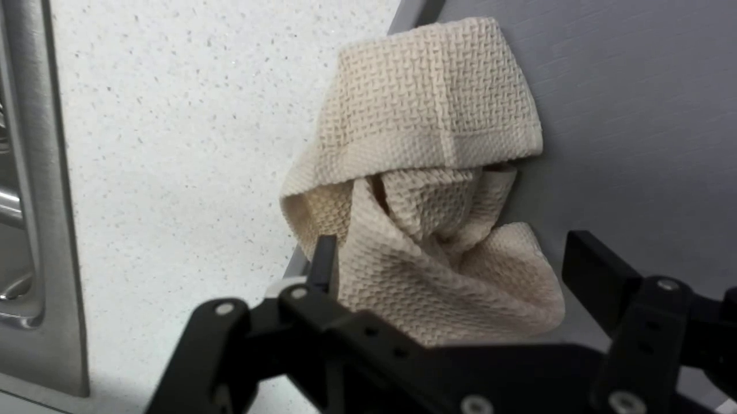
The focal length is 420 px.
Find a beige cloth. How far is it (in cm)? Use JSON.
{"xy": [395, 186], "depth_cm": 19.3}
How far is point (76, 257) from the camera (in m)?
0.354
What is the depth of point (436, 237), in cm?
23.3
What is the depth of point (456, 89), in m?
0.204
